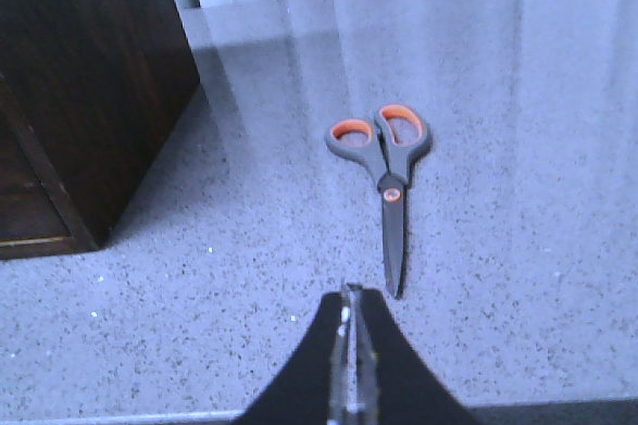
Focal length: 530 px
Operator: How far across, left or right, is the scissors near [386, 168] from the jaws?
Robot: That's 0.027 meters right.
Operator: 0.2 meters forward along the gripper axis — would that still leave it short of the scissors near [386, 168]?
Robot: Yep.
